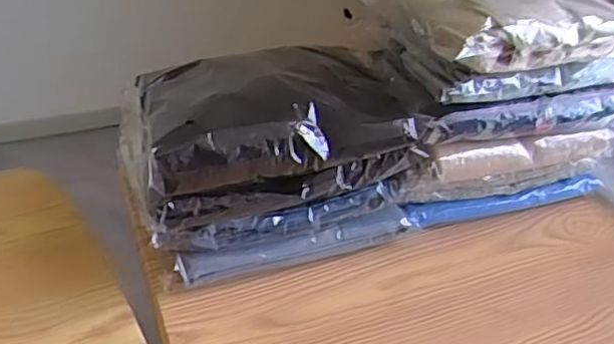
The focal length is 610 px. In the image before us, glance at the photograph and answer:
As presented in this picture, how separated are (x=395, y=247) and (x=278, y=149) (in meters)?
0.206

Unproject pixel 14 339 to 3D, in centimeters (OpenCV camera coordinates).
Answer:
(-26.1, 15.0, 55.6)

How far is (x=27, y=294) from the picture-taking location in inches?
23.78

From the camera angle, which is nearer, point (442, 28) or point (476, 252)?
point (442, 28)

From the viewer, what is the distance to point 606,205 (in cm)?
77.5

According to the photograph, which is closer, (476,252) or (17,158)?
(476,252)

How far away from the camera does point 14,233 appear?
25.98 inches

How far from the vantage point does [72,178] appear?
7.050 feet

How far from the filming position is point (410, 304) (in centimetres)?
61.2

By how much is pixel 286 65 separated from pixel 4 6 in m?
1.726

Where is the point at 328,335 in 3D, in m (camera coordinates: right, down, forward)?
(0.020, 0.153, 0.574)

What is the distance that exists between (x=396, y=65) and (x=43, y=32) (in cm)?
178.7

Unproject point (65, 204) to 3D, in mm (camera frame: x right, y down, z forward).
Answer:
(-275, 36, 702)

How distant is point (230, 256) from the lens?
0.604 meters

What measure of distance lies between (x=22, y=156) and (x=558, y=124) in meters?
1.944

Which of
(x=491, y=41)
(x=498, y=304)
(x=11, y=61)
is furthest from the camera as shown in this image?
(x=11, y=61)

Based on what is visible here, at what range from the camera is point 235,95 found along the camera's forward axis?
0.584 metres

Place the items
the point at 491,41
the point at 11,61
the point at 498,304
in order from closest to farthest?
the point at 491,41 < the point at 498,304 < the point at 11,61

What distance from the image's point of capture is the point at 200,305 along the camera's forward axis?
23.29 inches

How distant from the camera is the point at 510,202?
2.400ft

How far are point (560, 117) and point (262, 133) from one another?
0.341m

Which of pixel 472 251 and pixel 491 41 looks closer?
pixel 491 41

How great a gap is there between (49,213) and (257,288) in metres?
0.259
